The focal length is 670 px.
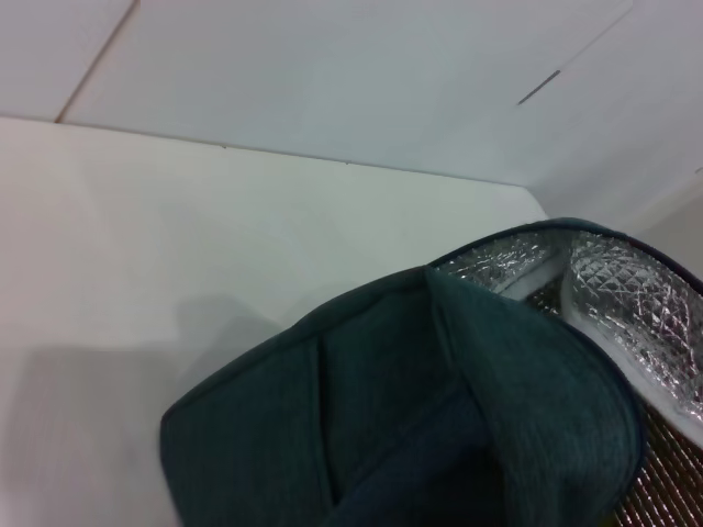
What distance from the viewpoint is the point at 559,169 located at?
82.5 centimetres

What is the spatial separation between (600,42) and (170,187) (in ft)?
1.250

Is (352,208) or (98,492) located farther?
(352,208)

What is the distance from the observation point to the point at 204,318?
0.347 m

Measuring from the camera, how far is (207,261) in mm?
371

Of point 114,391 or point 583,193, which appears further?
point 583,193

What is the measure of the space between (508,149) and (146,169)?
420 mm

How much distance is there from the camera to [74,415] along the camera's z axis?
0.886 ft

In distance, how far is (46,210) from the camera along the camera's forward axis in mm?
316

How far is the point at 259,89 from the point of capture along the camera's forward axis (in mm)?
404

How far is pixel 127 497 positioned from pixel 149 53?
0.691 ft

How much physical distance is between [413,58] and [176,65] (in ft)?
0.555

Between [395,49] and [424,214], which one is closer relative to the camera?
[395,49]

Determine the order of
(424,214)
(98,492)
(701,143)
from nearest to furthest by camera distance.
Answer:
(98,492) < (424,214) < (701,143)

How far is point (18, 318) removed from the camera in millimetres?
276

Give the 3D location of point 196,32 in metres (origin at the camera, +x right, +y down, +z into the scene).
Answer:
(-0.075, -0.118, 0.339)

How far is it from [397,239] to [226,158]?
16.2 cm

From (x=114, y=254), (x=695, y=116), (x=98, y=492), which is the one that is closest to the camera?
(x=98, y=492)

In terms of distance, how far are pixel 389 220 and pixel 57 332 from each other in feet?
1.019

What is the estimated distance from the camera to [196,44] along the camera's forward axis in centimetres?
34.6

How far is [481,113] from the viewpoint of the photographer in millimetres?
577

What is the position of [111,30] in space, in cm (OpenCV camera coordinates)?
(-10.8, -11.0, 31.3)

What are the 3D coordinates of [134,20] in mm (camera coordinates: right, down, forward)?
(-98, -115, 314)
